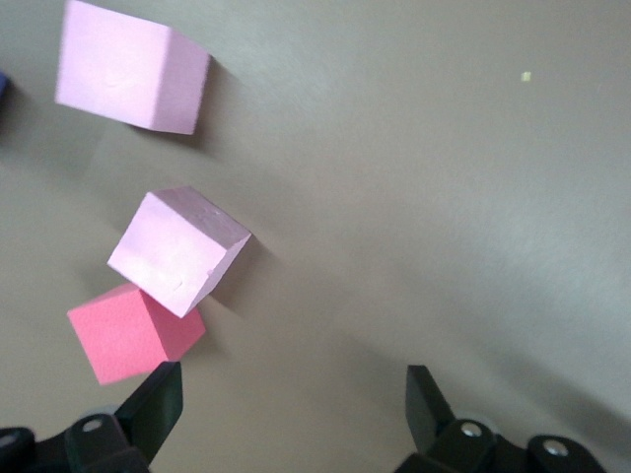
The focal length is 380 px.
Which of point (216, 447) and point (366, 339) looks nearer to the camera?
point (366, 339)

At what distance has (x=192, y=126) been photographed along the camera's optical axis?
283 mm

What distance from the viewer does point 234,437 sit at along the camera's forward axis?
34.4 cm

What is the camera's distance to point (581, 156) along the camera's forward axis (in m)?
0.266

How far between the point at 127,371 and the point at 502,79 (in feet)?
1.091

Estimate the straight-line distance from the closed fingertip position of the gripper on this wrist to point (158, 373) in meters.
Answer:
0.057

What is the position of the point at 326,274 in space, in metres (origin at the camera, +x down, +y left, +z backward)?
(0.027, -0.007, -0.303)

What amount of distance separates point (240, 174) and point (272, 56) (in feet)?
0.289

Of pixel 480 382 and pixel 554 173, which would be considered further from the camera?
pixel 480 382

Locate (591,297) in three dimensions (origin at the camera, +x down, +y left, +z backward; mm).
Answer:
(43, -207, -287)

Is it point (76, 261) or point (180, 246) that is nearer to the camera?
point (180, 246)

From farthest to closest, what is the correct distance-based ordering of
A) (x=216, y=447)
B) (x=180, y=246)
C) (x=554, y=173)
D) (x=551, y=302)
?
(x=216, y=447), (x=551, y=302), (x=554, y=173), (x=180, y=246)

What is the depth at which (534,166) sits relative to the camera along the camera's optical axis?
0.271m

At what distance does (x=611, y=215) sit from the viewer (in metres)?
0.273

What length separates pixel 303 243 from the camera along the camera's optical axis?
29.9cm

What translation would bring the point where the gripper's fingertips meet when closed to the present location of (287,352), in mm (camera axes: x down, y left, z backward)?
(32, 16, -157)

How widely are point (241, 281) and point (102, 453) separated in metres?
0.221

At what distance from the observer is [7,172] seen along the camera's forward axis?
12.19 inches

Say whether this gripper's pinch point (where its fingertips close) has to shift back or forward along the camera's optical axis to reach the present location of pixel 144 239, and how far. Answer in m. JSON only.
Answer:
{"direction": "forward", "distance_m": 0.084}

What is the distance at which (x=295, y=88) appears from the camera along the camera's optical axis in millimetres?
274

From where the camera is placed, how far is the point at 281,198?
11.53 inches

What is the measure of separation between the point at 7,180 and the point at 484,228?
0.382 m

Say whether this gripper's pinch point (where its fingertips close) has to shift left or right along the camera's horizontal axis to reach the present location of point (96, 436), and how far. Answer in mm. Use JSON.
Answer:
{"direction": "left", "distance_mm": 48}

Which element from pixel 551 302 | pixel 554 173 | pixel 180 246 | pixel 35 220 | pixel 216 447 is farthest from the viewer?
pixel 216 447

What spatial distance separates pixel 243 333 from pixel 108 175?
0.167 metres

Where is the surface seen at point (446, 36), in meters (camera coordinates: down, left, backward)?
(-0.139, -0.087, -0.258)

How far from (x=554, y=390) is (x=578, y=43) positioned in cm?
25.9
